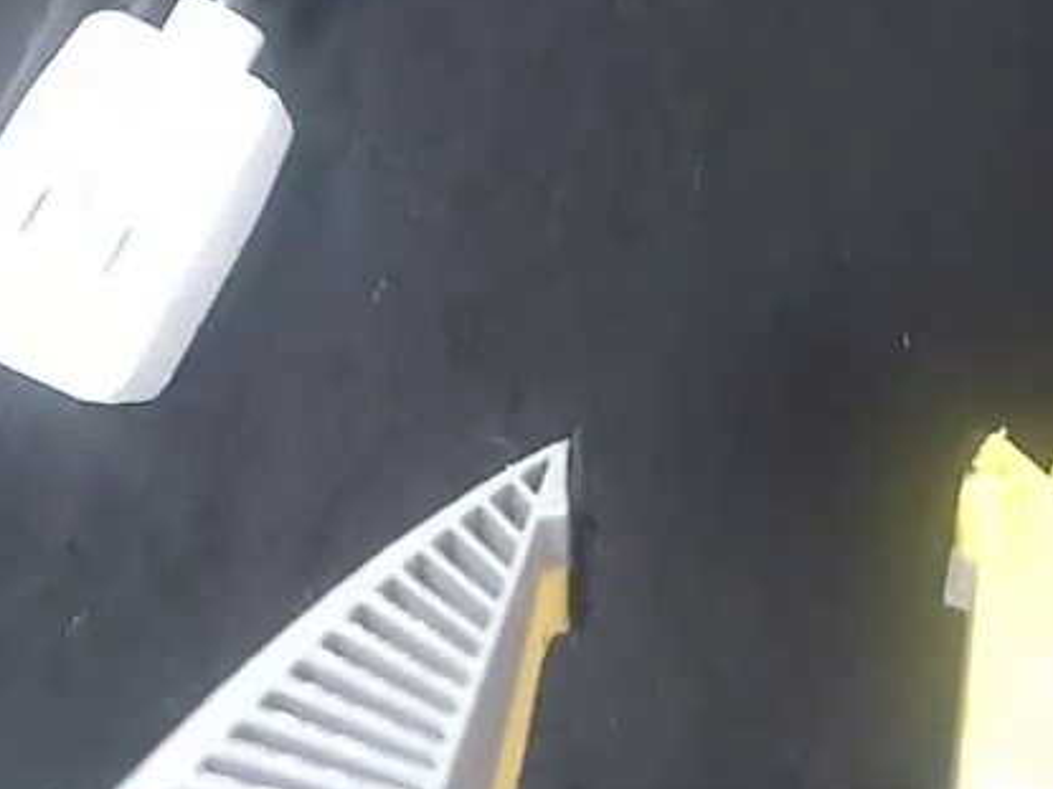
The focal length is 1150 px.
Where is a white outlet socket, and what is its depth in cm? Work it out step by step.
Location: (102, 214)
Endpoints: (19, 372), (221, 8)
Size in pixels = √((221 - 19)² + (372 - 8)²) = 416 px
True size ≈ 6.0 cm
Distance from the camera = focal length · true size / size in pixels = 1150 · 6.0 / 416 = 16.6 cm
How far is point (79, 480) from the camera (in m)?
0.17
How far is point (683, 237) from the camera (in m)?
0.18
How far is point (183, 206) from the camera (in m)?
0.17
